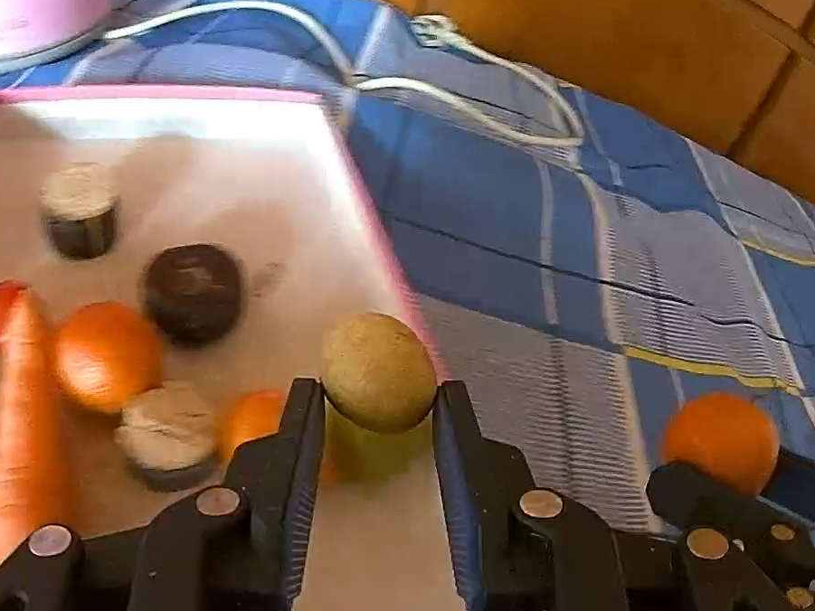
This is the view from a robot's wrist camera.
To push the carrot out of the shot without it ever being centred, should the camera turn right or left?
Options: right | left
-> right
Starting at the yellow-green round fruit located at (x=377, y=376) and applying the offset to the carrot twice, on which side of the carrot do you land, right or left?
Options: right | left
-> left
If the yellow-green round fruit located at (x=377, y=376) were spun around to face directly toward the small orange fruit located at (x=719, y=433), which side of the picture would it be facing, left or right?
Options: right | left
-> right
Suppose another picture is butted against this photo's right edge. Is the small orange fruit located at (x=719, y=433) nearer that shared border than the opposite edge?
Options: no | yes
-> yes
